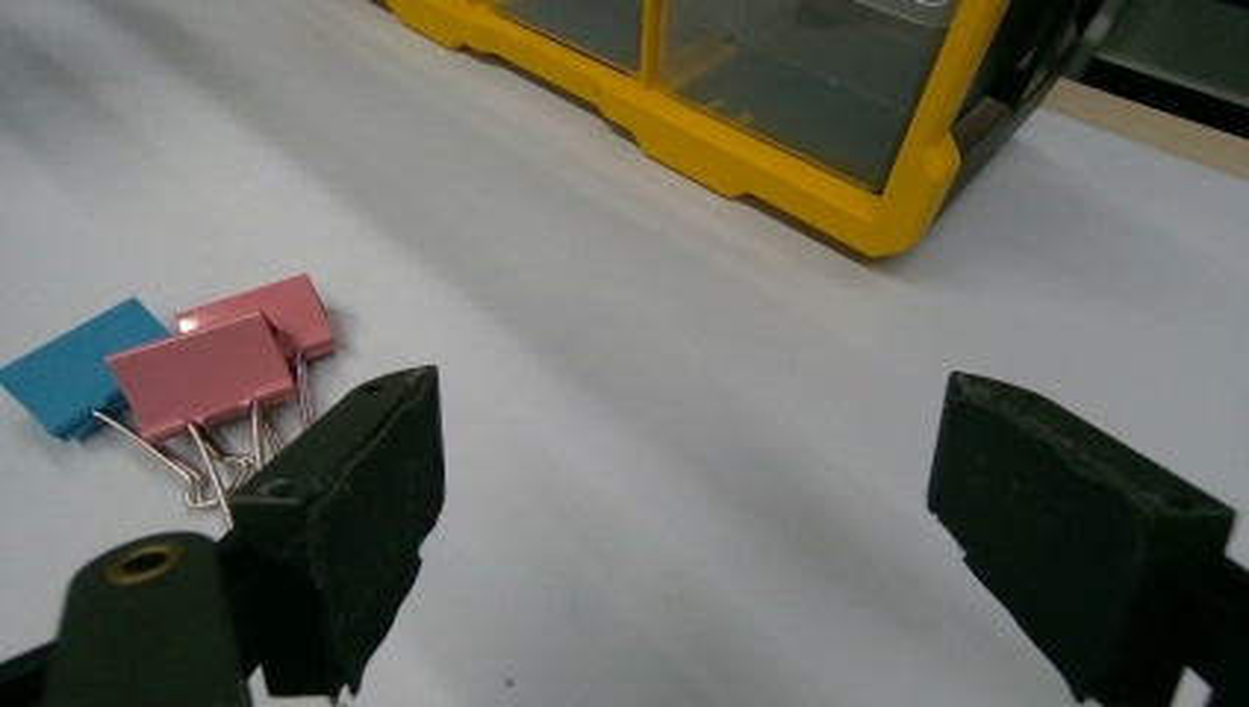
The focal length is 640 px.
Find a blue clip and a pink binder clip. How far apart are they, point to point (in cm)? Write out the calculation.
Blue clip: pixel (63, 384), depth ≈ 18.9 cm
Pink binder clip: pixel (284, 301), depth ≈ 21.0 cm
Offset in the image plane ≈ 6.1 cm
Depth offset = 21.0 − 18.9 = 2.1 cm
Total distance = √(offset in the image plane² + depth offset²) = √(6.1² + 2.1²) = 6.5 cm
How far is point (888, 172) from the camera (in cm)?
23.5
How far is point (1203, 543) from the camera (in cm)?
6.1
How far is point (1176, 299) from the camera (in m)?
0.25
